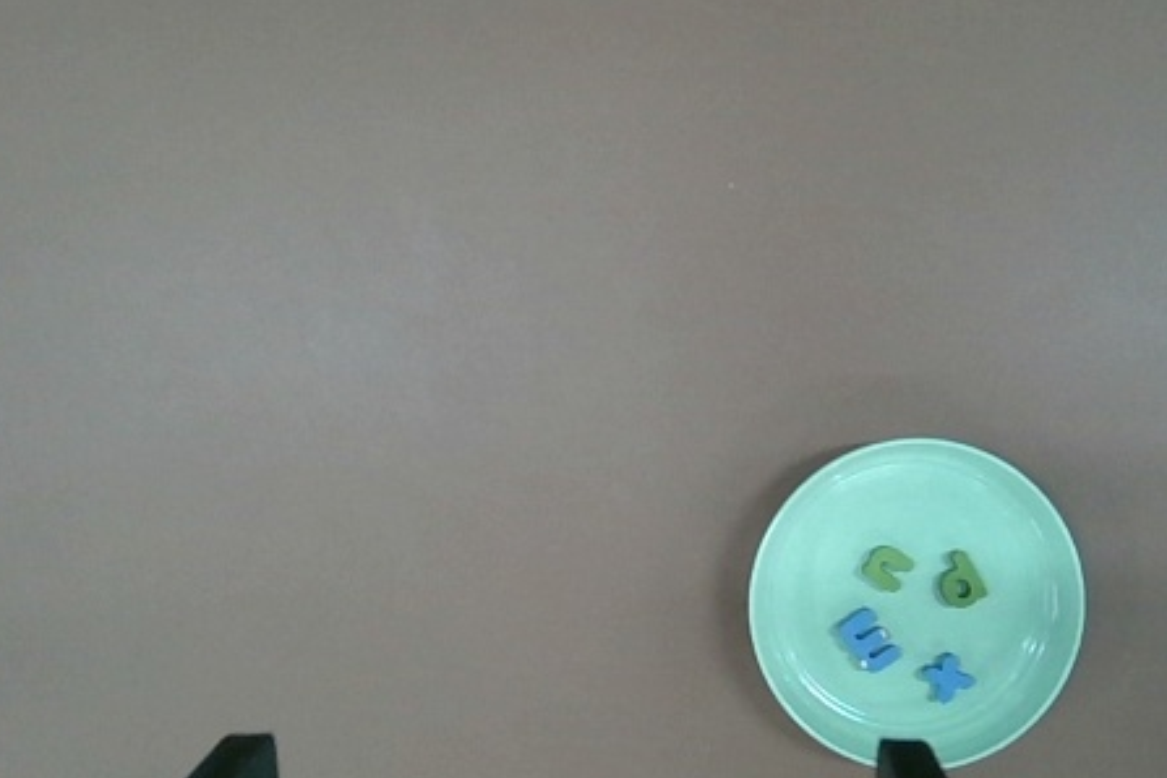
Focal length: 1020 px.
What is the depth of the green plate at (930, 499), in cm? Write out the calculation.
Physical size ≈ 19.7 cm
Opposite edges: (750, 603), (1082, 603)
Apparent size = 1082 - 750 = 332 px
Distance from the camera = focal length · physical size / apparent size = 1020 · 19.7 / 332 = 60.5 cm
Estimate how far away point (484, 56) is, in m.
0.62
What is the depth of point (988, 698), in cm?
61.6
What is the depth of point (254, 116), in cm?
62.6
